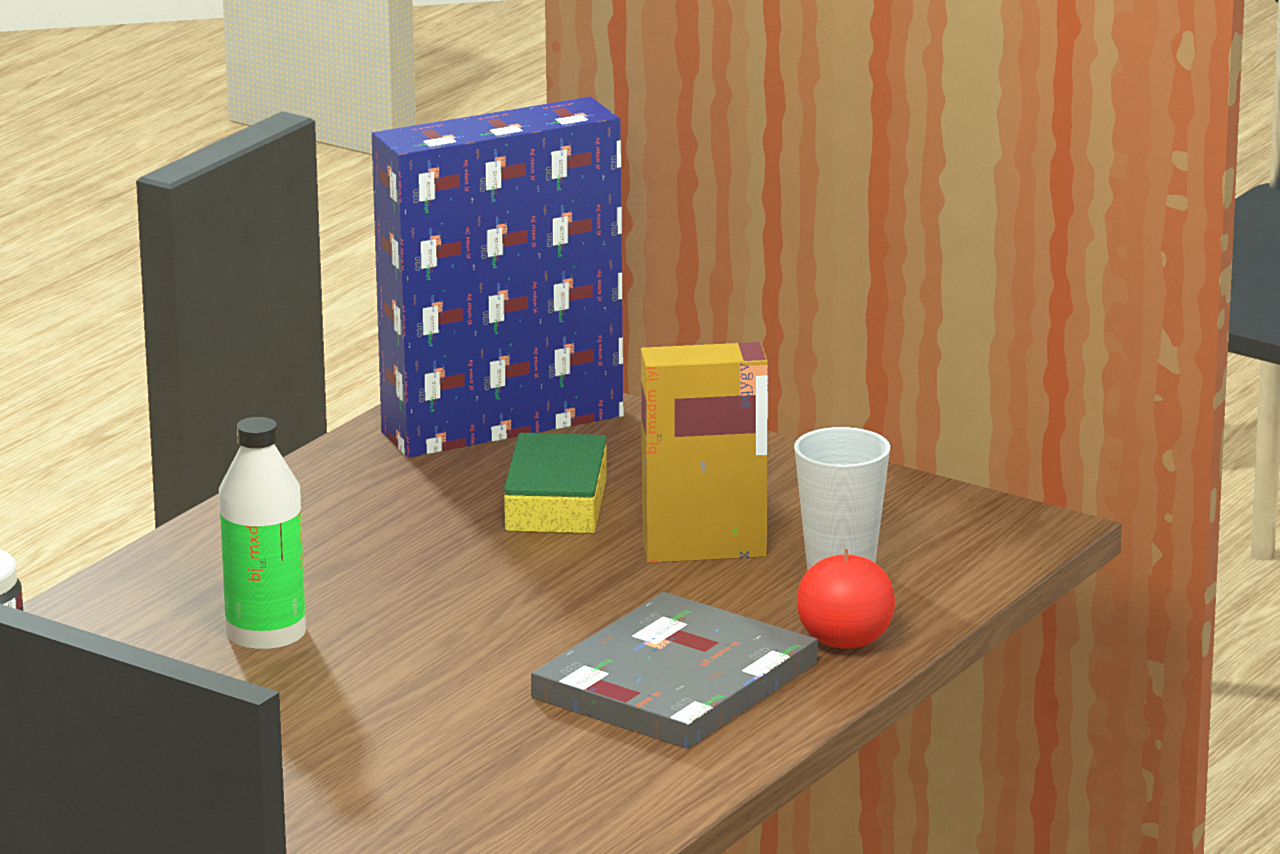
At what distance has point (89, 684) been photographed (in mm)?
2830

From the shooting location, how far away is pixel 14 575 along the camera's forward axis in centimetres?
343.3

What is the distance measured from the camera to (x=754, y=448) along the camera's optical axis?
3637 millimetres

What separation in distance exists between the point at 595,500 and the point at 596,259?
0.250 meters

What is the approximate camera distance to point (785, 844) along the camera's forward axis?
13.910 feet

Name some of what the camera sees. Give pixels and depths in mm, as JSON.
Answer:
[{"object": "bottle", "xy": [261, 542], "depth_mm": 3498}]

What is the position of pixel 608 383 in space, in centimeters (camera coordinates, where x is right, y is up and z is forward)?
(-2.7, 3.7, 391.5)

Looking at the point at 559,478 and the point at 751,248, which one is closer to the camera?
the point at 559,478

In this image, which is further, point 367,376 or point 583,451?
point 367,376

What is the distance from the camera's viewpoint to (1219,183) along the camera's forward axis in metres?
3.732

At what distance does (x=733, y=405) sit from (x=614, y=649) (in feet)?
0.818

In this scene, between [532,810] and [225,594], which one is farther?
[225,594]

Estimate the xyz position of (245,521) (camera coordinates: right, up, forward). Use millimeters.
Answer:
(-299, -72, 3492)

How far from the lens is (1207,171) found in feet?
12.252

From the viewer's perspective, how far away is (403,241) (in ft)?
12.400

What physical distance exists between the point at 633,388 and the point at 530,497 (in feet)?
1.519

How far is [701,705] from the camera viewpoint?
11.140 ft

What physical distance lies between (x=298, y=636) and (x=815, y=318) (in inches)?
26.51
